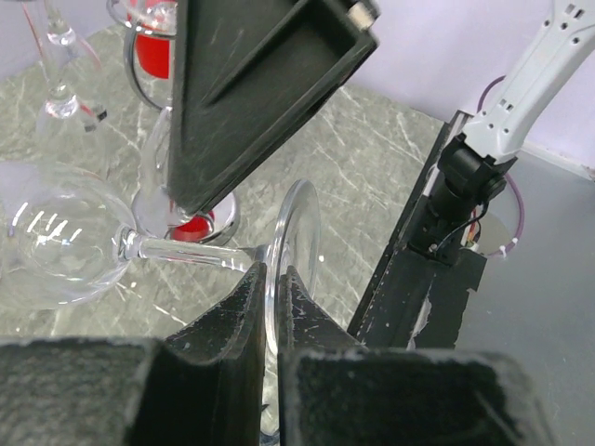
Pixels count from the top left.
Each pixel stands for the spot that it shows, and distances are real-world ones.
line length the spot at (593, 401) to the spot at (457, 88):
57.0 cm
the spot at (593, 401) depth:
48.5 cm
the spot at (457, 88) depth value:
78.7 cm
